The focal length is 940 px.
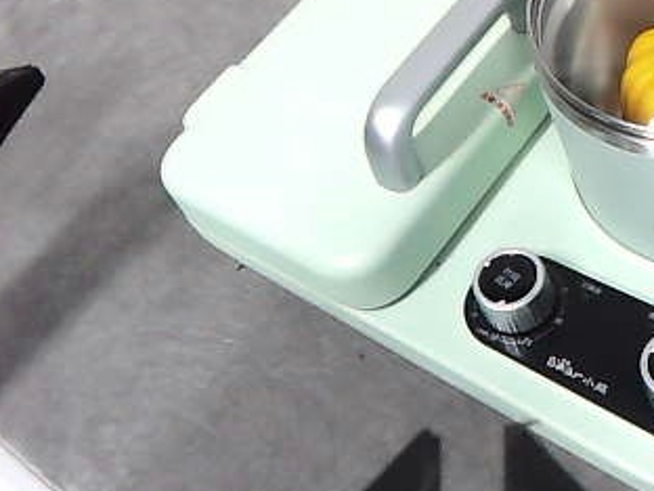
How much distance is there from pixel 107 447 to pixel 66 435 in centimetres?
3.1

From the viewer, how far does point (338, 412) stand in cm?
48.7

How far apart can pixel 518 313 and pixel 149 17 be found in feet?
1.55

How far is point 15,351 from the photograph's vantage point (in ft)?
1.99

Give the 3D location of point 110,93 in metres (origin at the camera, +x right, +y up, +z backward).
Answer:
(-0.156, 0.111, -0.723)

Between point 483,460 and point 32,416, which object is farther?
point 32,416

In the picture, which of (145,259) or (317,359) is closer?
(317,359)

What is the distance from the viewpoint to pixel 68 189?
676 millimetres

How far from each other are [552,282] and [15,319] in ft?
1.19

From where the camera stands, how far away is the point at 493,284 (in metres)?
0.40

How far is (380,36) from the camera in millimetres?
501

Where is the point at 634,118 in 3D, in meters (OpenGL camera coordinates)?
(0.135, 0.056, -0.403)

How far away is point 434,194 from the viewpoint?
433 millimetres

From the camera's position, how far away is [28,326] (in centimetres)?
61.5

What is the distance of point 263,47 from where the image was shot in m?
0.55

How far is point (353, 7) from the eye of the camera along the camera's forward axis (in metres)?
0.53

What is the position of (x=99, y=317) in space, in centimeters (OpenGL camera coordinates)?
(-13.4, -4.3, -59.5)

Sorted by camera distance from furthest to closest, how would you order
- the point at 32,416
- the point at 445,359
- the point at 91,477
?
1. the point at 32,416
2. the point at 91,477
3. the point at 445,359

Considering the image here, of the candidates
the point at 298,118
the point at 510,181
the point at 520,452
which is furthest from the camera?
the point at 298,118

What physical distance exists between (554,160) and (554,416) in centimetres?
13.5

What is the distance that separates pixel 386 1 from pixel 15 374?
30.9 centimetres

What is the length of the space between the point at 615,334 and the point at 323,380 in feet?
0.56
